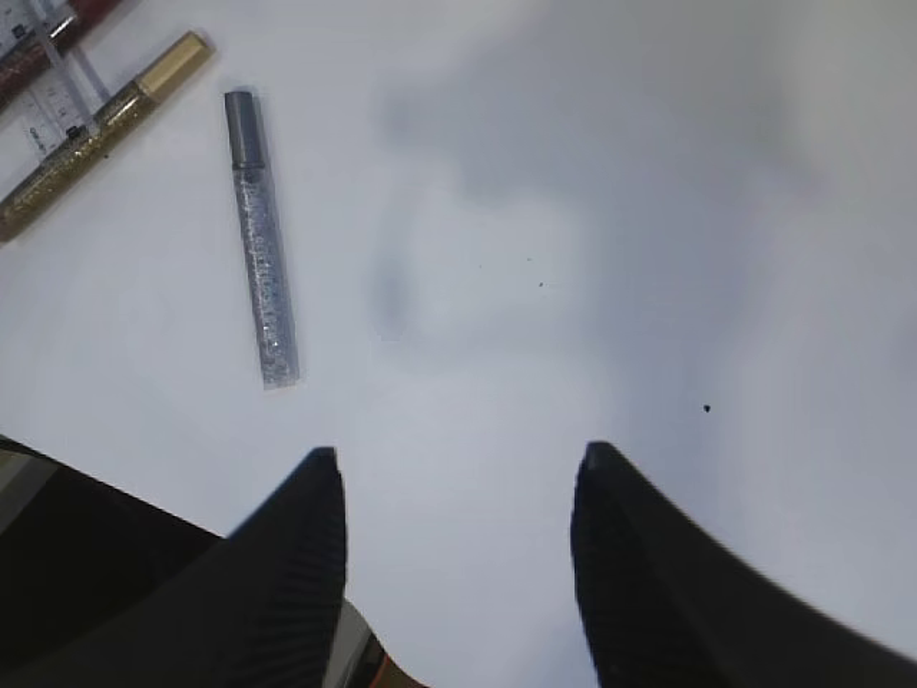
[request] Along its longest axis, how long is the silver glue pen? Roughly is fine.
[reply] Tip to tip, the silver glue pen measures about 5 inches.
